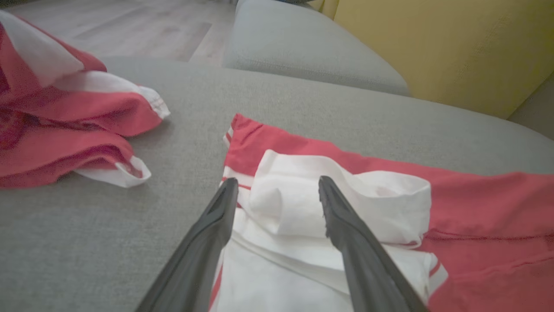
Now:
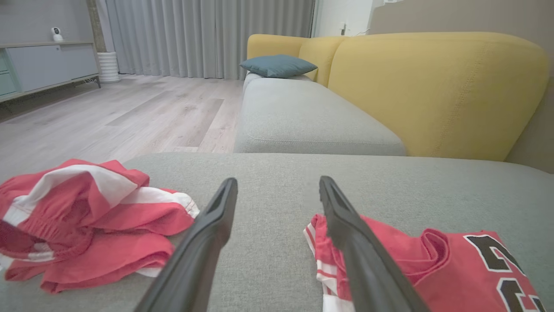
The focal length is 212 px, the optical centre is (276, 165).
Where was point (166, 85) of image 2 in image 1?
[145, 0]
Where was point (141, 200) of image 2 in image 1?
[90, 88]
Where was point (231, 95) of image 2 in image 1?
[221, 21]
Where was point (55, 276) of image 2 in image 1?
out of view
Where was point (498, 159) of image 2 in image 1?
[500, 118]
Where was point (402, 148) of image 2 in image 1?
[406, 94]
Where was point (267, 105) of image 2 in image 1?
[263, 25]
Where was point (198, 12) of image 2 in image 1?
out of view
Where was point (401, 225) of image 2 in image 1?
[411, 158]
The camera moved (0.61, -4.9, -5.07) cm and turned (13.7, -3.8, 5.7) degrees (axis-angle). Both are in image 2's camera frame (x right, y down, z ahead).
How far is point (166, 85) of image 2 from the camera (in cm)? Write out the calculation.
Same point in image 1: (145, 0)
Lens distortion: too large to triangulate
Depth by eye ≈ 280.1 cm
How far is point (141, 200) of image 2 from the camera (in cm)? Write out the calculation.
Same point in image 1: (90, 88)
Lens distortion: too large to triangulate
Depth by eye ≈ 25.0 cm
